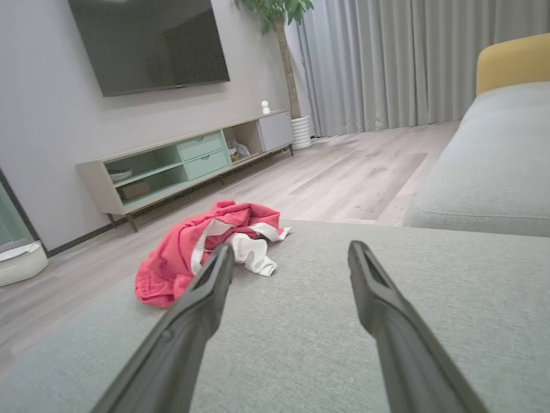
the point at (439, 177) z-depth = 2.1 ft.
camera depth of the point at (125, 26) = 6.8 ft.
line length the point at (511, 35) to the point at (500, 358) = 11.6 ft.
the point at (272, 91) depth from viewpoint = 11.3 ft.
